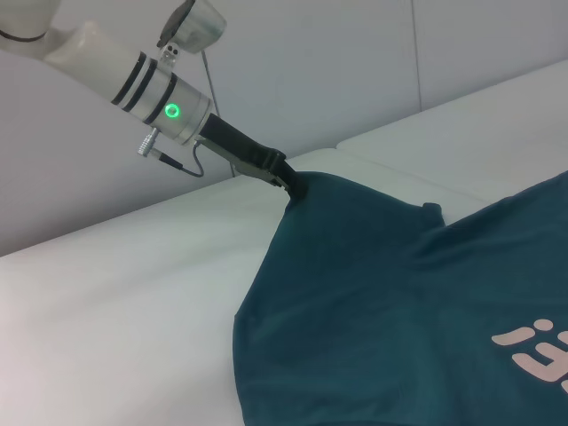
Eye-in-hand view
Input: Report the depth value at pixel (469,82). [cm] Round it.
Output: I'd estimate 106 centimeters.
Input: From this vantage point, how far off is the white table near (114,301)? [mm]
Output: Estimated at 598 millimeters.
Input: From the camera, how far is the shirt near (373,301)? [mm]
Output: Roughly 498 millimeters.
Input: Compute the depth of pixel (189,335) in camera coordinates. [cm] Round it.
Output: It's about 51 centimeters away.
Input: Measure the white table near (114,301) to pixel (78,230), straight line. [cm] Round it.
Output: My estimate is 26 centimeters.
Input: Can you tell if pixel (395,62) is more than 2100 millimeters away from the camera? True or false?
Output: false
